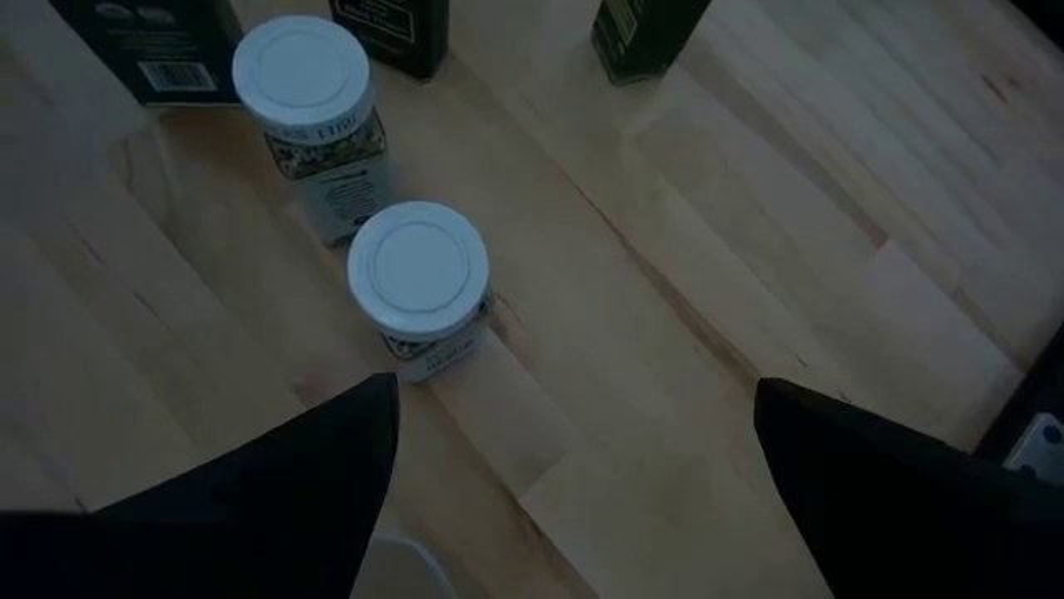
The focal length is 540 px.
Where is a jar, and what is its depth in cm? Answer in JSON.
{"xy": [301, 64], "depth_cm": 18.4}
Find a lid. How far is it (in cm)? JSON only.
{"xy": [419, 255], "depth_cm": 17.4}
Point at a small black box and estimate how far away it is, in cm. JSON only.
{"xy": [644, 27], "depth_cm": 28.6}
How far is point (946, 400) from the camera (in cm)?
31.5
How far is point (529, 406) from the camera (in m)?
0.273
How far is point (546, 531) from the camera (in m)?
0.259
